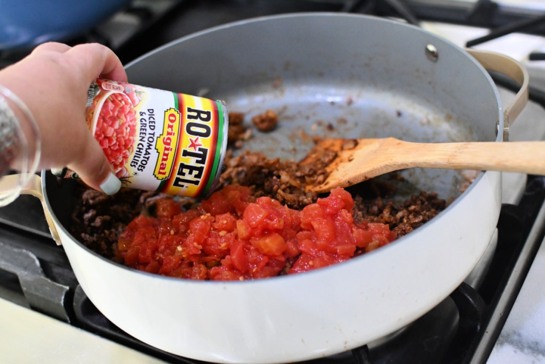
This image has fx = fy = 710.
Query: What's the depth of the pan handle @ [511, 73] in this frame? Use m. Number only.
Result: 0.434
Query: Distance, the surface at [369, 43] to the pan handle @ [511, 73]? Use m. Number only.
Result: 0.123
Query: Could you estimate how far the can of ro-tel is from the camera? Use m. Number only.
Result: 0.401
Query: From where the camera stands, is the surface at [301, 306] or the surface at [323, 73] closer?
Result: surface at [301, 306]
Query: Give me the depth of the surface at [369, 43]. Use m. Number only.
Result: 0.526
